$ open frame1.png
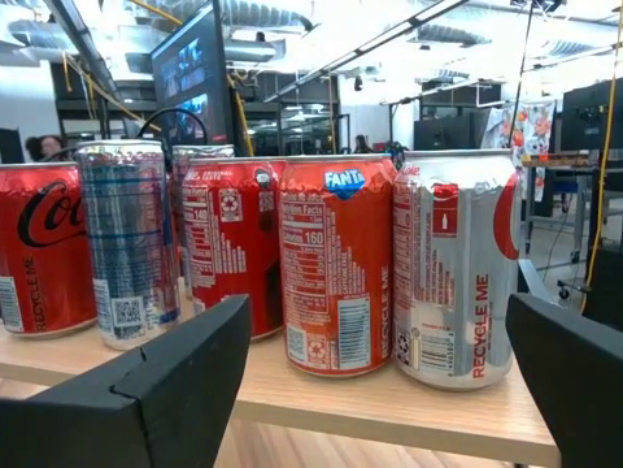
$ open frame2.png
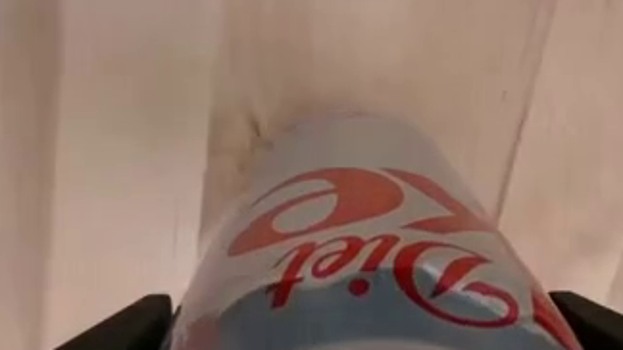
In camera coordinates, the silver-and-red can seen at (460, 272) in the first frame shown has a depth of 20 centimetres.
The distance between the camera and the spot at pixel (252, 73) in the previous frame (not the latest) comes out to 537 centimetres.
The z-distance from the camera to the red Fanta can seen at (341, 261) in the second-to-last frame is 22 centimetres.
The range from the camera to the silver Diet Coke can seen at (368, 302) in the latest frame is 7 centimetres.
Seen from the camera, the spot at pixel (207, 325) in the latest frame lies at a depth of 8 centimetres.
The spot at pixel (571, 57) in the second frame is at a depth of 18 centimetres.
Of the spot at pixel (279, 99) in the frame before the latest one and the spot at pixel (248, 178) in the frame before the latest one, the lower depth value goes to the spot at pixel (248, 178) in the frame before the latest one.
